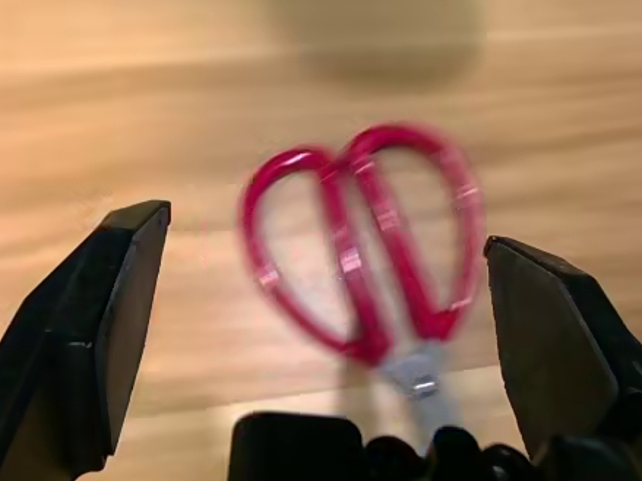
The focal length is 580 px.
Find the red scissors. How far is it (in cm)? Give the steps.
Location: (411, 372)
Edges: (248, 255), (474, 290)
Size in the image = sqrt((474 - 248)^2 + (290 - 255)^2) = 229 px
Physical size ≈ 8.8 cm
Distance = focal length * physical size / size in the image = 580 * 8.8 / 229 = 22.3 cm
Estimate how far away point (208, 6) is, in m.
0.253
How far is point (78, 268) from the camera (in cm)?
9.2
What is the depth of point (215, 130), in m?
0.236
